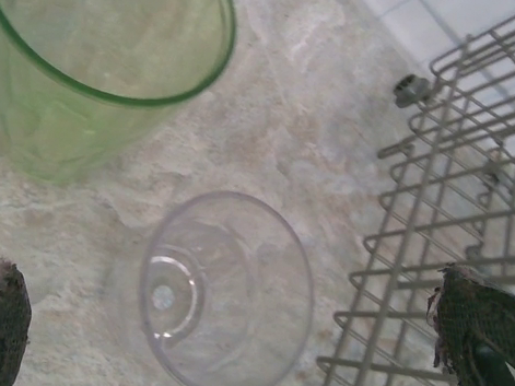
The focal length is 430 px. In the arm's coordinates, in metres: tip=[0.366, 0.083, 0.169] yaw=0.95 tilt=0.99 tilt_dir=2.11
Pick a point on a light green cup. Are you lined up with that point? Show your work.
Light green cup: pixel (100, 25)
Going straight down, the gripper lands at: (75, 311)
Offset right in the image ≈ -0.021 m (as if seen from straight overhead; perspective puts the point's pixel right of the landing spot)
Offset up in the image ≈ 0.123 m
Image right, in the arm's axes = (cos(yaw), sin(yaw)) = (cos(0.95), sin(0.95)) = (0.582, 0.813)
Image up, in the arm's axes = (-sin(yaw), cos(yaw)) = (-0.813, 0.582)
Move = offset right · image right + offset up · image up = -0.021 · (0.582, 0.813) + 0.123 · (-0.813, 0.582) = (-0.112, 0.055) m
Target = tip + move = (0.366, 0.083) + (-0.112, 0.055) = (0.254, 0.138) m
Distance to move = √((-0.112)² + 0.055²) = 0.125 m
Lined up (within 0.02 m)? 0.125 ≥ 0.02, so no
